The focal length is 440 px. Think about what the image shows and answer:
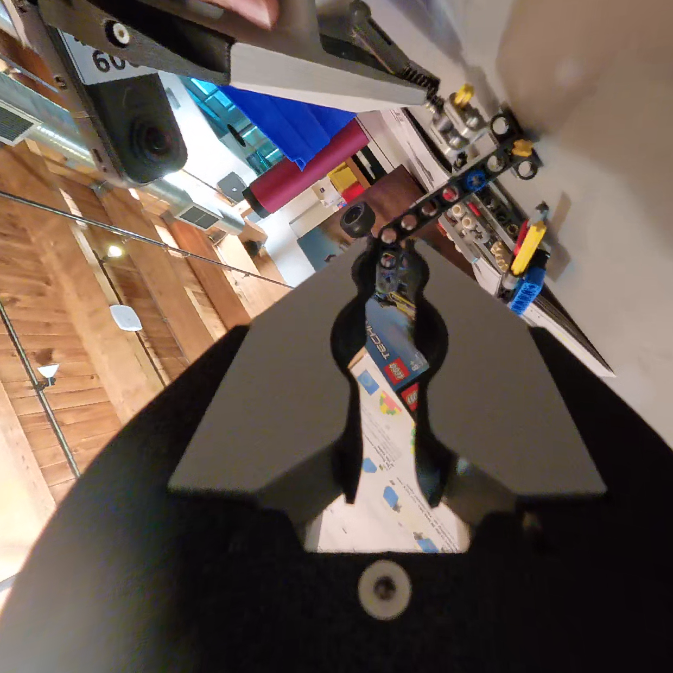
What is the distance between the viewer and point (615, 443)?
0.07m

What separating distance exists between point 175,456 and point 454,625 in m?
0.05

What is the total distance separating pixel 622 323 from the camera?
0.511 ft

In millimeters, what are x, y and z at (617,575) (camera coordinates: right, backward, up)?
(36, -54, -30)

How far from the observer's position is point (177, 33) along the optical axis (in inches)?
5.54

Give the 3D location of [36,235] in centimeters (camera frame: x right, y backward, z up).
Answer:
(-263.1, -420.9, 95.3)

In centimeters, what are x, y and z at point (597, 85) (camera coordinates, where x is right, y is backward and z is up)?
(5.4, -7.9, 5.2)

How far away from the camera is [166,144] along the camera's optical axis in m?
0.24

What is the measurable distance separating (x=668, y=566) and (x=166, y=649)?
6.0 centimetres

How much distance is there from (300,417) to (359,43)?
142mm

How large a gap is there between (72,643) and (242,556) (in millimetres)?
19

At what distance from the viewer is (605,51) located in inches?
2.79

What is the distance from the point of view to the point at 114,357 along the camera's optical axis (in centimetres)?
397.5

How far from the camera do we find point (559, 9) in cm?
7.5

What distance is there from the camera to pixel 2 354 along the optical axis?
3391mm

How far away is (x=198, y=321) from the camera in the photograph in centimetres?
517.8
